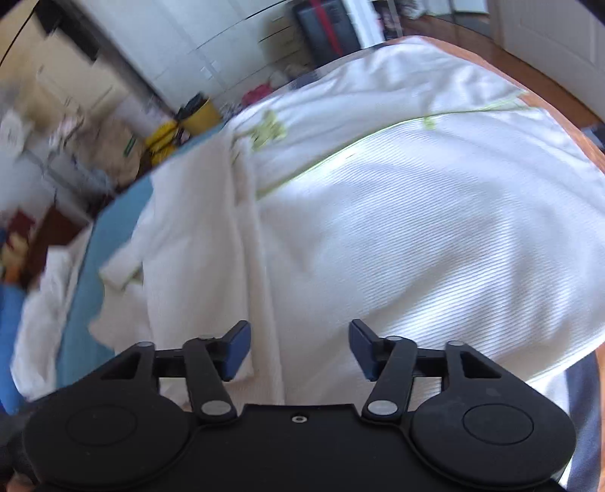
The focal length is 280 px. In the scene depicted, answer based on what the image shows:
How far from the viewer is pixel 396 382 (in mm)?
67

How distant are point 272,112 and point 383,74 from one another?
7.32 inches

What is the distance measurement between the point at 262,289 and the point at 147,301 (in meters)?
0.173

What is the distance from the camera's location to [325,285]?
234 mm

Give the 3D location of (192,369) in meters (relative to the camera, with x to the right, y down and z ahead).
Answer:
(-0.031, 0.030, 0.074)

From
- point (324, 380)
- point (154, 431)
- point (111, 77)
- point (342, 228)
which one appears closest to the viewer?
point (154, 431)

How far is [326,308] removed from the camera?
0.733ft

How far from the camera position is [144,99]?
1.426 metres

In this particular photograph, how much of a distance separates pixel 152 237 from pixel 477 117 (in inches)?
18.09

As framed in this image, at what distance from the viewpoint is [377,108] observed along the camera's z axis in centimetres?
30.4

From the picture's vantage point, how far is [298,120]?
1.205 ft

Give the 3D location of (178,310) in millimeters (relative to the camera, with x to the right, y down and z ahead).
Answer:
(-130, 50, 285)

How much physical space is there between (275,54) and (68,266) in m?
1.682

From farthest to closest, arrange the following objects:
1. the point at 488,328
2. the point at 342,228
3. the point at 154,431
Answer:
the point at 342,228, the point at 488,328, the point at 154,431

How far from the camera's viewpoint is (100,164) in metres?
1.292

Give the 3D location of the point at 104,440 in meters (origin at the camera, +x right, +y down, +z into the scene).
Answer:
(-0.040, 0.036, 0.039)

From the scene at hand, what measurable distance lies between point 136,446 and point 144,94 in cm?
202.0

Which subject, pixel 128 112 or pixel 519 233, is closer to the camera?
pixel 519 233

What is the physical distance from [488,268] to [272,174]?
0.836 ft

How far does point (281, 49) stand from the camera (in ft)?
4.721

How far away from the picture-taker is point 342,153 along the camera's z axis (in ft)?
0.939

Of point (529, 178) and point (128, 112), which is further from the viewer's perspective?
point (128, 112)
